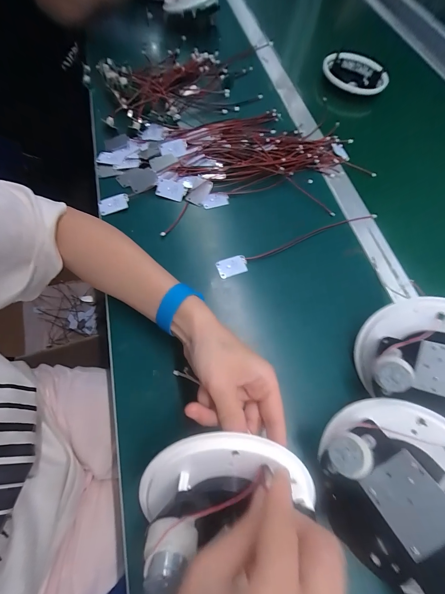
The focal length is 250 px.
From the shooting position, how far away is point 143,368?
26.6 centimetres

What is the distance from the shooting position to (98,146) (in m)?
0.387

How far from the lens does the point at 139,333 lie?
0.883ft

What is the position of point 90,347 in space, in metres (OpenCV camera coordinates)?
(-0.345, 0.131, 0.650)

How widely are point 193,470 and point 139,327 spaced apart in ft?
0.479

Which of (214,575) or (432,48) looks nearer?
(214,575)

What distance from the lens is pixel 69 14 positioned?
0.409 meters

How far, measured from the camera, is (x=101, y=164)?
37.0 cm

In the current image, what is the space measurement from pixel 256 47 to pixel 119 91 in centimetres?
35.7

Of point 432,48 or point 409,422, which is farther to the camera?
point 432,48

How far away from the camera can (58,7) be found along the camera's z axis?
41.9cm

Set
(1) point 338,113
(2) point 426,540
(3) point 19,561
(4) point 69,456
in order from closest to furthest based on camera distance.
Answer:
(2) point 426,540 → (3) point 19,561 → (4) point 69,456 → (1) point 338,113

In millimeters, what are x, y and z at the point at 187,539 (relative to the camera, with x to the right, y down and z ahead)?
(-21, 149, 153)

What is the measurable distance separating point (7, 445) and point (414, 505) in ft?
1.070

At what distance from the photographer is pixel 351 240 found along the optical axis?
361 mm

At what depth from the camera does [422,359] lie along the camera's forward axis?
0.228 m

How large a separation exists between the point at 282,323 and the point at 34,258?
0.272 m

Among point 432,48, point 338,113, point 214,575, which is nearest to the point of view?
point 214,575

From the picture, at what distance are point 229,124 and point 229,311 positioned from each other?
312 mm

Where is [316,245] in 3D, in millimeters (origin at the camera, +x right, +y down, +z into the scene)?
(128, -71, 341)

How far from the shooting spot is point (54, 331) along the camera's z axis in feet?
3.003

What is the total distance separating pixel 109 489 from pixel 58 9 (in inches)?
30.34

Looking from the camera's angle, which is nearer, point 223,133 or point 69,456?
point 69,456
